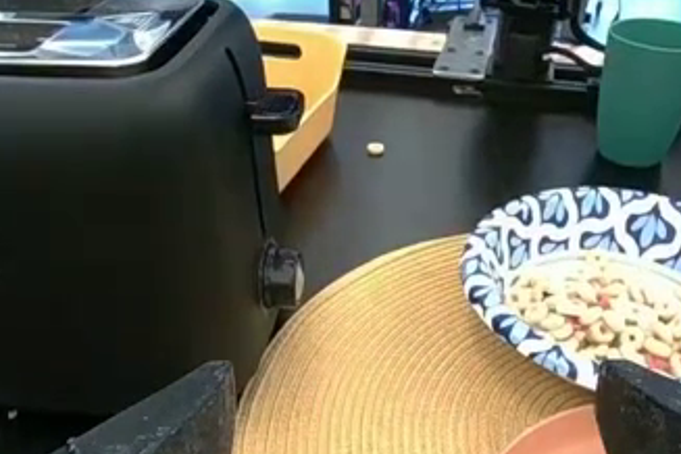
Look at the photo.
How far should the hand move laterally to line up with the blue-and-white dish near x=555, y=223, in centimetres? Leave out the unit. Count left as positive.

-11.5

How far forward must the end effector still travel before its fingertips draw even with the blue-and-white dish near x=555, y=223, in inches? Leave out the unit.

12.6

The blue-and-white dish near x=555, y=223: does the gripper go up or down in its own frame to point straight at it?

down

